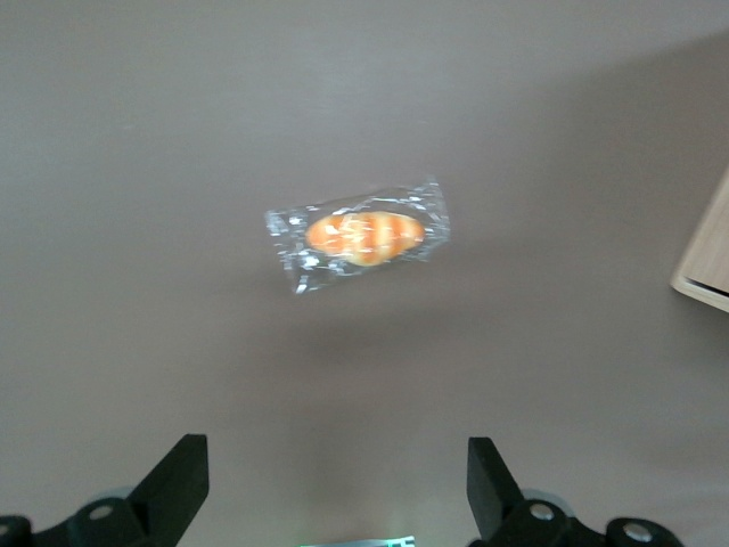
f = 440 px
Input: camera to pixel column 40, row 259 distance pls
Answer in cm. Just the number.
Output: 52.4
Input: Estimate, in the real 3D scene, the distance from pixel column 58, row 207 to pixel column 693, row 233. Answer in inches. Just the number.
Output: 29.6
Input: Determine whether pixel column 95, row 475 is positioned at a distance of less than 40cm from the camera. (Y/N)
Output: N
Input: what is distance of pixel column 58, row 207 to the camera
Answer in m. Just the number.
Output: 0.510
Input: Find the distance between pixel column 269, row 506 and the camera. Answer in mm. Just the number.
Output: 609
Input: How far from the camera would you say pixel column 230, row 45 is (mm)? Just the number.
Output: 471
